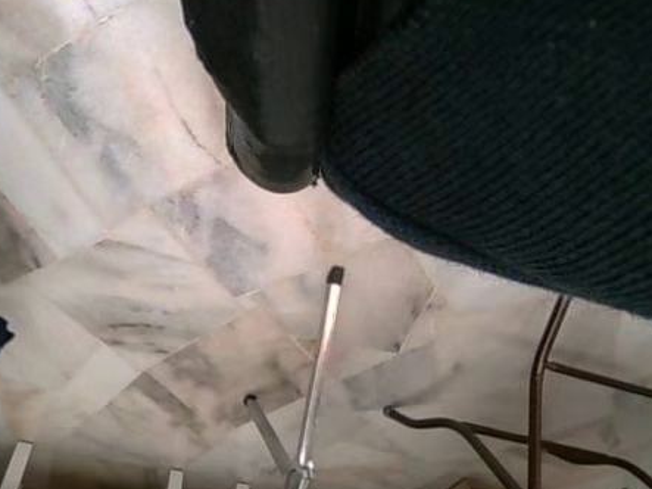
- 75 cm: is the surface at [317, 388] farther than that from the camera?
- Yes.
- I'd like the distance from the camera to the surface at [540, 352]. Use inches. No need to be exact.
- 40 in.
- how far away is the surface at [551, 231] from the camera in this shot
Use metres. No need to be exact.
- 0.06 m.
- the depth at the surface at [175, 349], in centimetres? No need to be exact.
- 113 cm.
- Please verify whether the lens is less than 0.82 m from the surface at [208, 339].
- No.
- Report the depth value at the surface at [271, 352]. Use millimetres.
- 1148 mm.
